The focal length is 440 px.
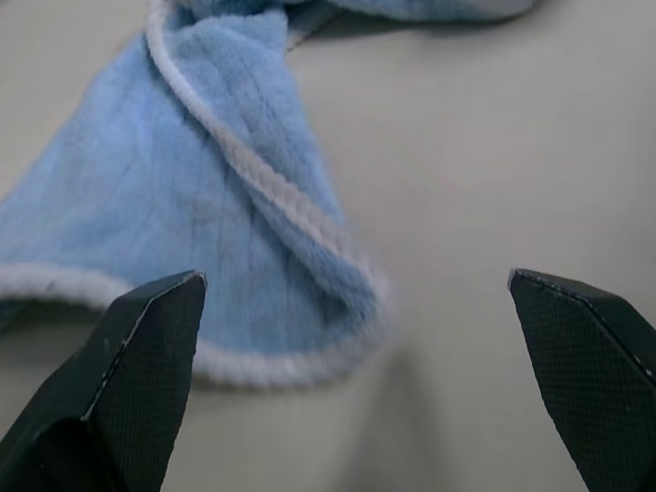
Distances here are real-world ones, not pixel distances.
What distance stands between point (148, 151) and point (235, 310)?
96mm

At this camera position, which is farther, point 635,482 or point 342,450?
point 342,450

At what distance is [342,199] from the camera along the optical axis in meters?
0.169

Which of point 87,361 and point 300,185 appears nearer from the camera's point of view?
point 87,361

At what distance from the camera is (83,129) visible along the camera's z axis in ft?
0.657

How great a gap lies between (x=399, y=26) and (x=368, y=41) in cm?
2.1

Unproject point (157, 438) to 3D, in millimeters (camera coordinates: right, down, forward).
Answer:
(-28, 32, 71)

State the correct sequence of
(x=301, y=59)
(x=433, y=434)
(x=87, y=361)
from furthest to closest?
(x=301, y=59) > (x=433, y=434) > (x=87, y=361)

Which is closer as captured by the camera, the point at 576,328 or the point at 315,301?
the point at 576,328

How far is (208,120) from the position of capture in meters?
0.198

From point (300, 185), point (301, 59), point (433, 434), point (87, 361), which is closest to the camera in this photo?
point (87, 361)

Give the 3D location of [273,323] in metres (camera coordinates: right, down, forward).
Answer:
(-0.018, 0.025, 0.142)

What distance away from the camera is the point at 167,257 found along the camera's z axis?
15.7 cm

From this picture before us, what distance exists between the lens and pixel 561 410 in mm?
82

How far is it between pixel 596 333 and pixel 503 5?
20.6cm

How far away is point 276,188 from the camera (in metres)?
0.170

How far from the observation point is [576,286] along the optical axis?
0.083m

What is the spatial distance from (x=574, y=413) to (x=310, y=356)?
75 mm

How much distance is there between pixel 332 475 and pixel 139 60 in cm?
22.6

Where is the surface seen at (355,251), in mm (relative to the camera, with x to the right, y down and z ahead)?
(9, 2, 152)

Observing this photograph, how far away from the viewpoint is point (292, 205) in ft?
0.542

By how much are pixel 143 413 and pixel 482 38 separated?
229mm

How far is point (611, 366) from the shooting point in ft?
0.221
